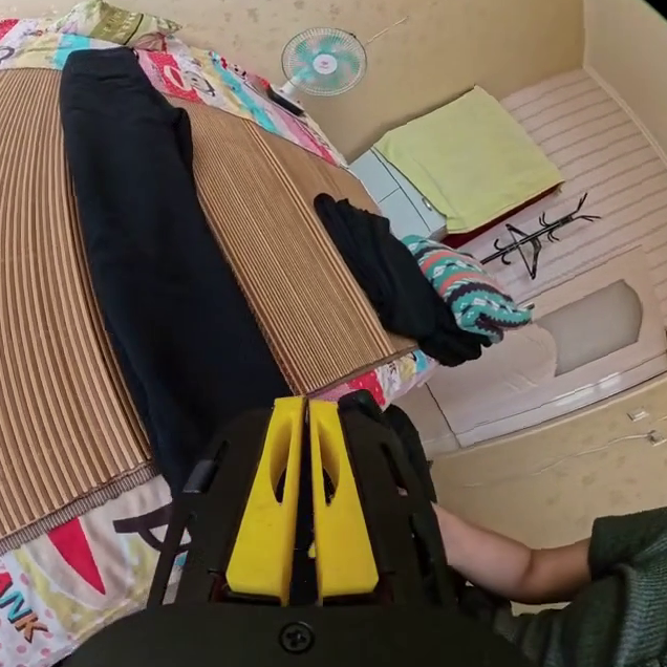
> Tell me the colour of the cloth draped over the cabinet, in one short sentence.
The cloth is light yellow-green.
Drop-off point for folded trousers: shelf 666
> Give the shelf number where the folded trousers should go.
Shelf 666
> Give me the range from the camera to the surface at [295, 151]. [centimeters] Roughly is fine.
92 cm
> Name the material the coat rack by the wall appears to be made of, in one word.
Metal
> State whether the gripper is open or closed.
Nearly closed
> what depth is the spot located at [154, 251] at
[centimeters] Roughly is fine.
28 cm
